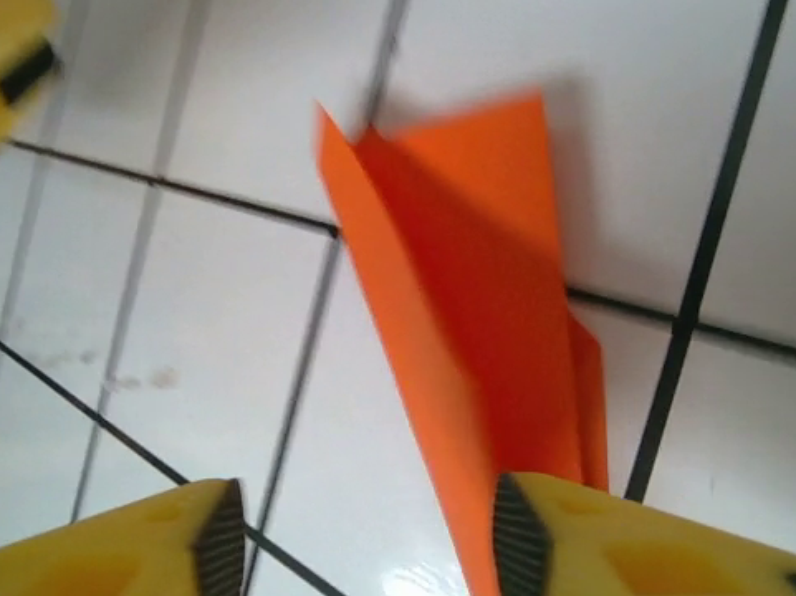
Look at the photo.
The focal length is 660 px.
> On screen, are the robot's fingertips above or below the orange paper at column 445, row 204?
below
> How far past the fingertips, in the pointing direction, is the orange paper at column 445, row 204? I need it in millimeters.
97 millimeters
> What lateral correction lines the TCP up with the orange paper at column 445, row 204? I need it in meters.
0.022 meters to the right
